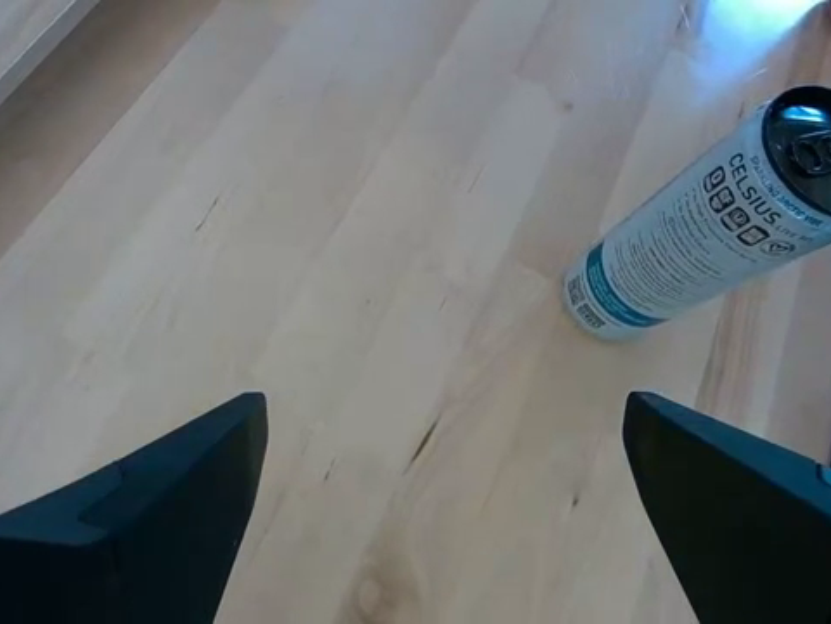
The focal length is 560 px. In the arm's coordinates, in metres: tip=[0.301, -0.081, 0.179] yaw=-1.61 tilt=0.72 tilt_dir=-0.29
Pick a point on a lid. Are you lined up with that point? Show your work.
Lid: pixel (830, 146)
Going straight down, the gripper lands at: (332, 478)
Offset right in the picture ≈ 0.155 m
Offset up in the picture ≈ 0.104 m
Picture right, in the arm's axes = (cos(yaw), sin(yaw)) = (cos(-1.61), sin(-1.61)) = (-0.039, -0.999)
Picture up, in the arm's axes = (-sin(yaw), cos(yaw)) = (0.999, -0.039)
Move = offset right × picture right + offset up × picture up = 0.155 × (-0.039, -0.999) + 0.104 × (0.999, -0.039) = (0.098, -0.159) m
New position = tip + move = (0.301, -0.081) + (0.098, -0.159) = (0.399, -0.240) m
Length of the move = √(0.098² + (-0.159)²) = 0.187 m
Lined up (within 0.02 m)? 0.187 ≥ 0.02, so no
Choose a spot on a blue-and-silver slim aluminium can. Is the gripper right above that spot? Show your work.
Blue-and-silver slim aluminium can: pixel (795, 179)
Going straight down, the gripper lands at: (332, 478)
Offset right in the picture ≈ 0.138 m
Offset up in the picture ≈ 0.089 m
Picture right, in the arm's axes = (cos(yaw), sin(yaw)) = (cos(-1.61), sin(-1.61)) = (-0.039, -0.999)
Picture up, in the arm's axes = (-sin(yaw), cos(yaw)) = (0.999, -0.039)
Move = offset right × picture right + offset up × picture up = 0.138 × (-0.039, -0.999) + 0.089 × (0.999, -0.039) = (0.084, -0.141) m
New position = tip + move = (0.301, -0.081) + (0.084, -0.141) = (0.385, -0.222) m
Length of the move = √(0.084² + (-0.141)²) = 0.164 m
Lined up (within 0.02 m)? 0.164 ≥ 0.02, so no
